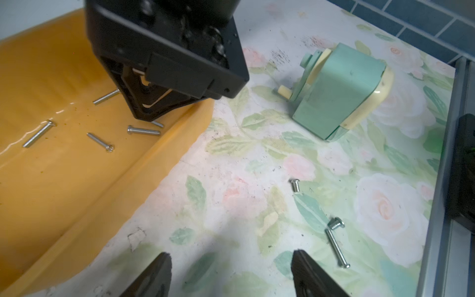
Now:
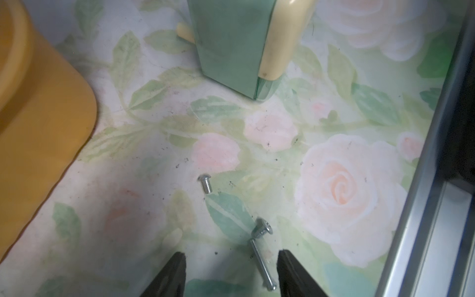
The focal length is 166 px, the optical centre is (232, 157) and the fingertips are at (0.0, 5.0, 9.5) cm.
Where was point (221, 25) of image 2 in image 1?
[330, 95]
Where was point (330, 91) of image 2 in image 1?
[371, 146]
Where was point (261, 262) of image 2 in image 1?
[336, 247]
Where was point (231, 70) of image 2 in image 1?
[319, 118]
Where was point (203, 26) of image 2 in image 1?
[317, 93]
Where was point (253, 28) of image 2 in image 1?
[351, 100]
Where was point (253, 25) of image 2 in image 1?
[351, 99]
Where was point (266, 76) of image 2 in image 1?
[345, 126]
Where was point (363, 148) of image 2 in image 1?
[396, 186]
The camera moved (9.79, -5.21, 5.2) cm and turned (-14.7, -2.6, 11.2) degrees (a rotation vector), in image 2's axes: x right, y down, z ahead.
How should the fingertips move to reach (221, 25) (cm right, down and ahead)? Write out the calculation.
Same point in image 1: (330, 95)
Lens distortion: small
Corrected for the turn = (330, 95) rotated by (14.7, 2.6, -11.2) degrees = (337, 13)
Parallax in x = 337 - 221 = 116 px
Pixels from centre = 337 - 232 = 105 px
Depth = (focal length * move right - pixels from centre * move ahead) / parallax = (166 * 9.79 - 105 * 5.2) / 116 = (1625.14 - 546) / 116 = 1079.14 / 116 = 9.3 cm
Right of the camera ≈ -0.6 cm
Down from the camera ≈ -6.9 cm
Offset = (right, down, depth) - fingertips = (-0.6, -6.9, 9.3) - (0.0, 5.0, 9.5) = (-0.6, -11.9, -0.2) cm
Between the fingers? no
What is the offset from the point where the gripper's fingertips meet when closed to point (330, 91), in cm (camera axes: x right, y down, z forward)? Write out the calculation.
Same point in image 1: (371, 146)
Lens distortion: small
Corrected for the turn = (371, 146) rotated by (14.7, 2.6, -11.2) degrees = (386, 69)
Parallax in x = 386 - 330 = 56 px
Pixels from centre = 386 - 232 = 154 px
Depth = (focal length * move right - pixels from centre * move ahead) / parallax = (166 * 9.79 - 154 * 5.2) / 56 = (1625.14 - 800.8) / 56 = 824.34 / 56 = 14.7 cm
Right of the camera ≈ 8.7 cm
Down from the camera ≈ -5.5 cm
Offset = (right, down, depth) - fingertips = (8.7, -5.5, 14.7) - (0.0, 5.0, 9.5) = (8.7, -10.5, 5.2) cm
Between the fingers? no
